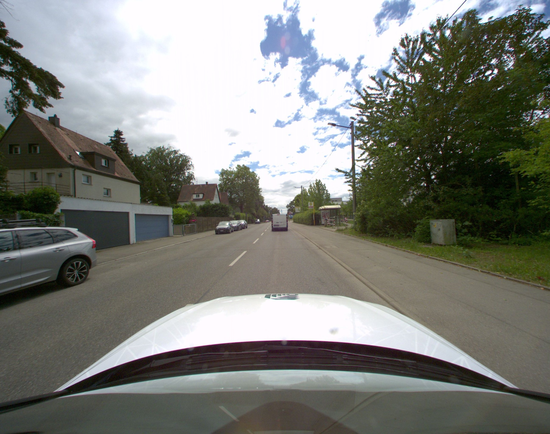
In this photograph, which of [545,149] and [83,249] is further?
[83,249]

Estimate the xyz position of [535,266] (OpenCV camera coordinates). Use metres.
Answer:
(5.89, 1.16, 4.72)

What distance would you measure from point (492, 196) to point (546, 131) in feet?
23.5

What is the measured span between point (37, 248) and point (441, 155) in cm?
1538

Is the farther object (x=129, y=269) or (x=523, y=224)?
(x=523, y=224)

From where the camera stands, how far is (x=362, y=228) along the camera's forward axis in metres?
14.4

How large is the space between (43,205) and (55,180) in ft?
41.1

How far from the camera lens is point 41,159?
18043mm

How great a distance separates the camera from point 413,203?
11212mm

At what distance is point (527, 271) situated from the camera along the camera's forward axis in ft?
14.8

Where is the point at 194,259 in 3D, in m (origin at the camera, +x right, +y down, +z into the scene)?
(-3.40, 1.74, 8.32)

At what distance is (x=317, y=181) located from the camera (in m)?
36.3

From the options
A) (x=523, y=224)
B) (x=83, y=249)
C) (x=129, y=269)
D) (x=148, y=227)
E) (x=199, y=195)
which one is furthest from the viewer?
(x=199, y=195)

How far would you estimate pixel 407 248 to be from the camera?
27.0ft

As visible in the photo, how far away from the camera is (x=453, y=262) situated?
19.2ft

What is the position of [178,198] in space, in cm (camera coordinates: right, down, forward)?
(-2675, -464, 5513)

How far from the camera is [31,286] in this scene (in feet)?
15.2

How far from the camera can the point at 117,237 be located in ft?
45.9

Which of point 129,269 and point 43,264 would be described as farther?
point 129,269

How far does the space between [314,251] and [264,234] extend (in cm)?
1082

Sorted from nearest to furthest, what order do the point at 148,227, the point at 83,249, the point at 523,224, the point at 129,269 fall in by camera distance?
the point at 83,249
the point at 129,269
the point at 523,224
the point at 148,227

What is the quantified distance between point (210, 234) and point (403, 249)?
20019 millimetres

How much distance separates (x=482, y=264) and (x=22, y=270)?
1095 cm
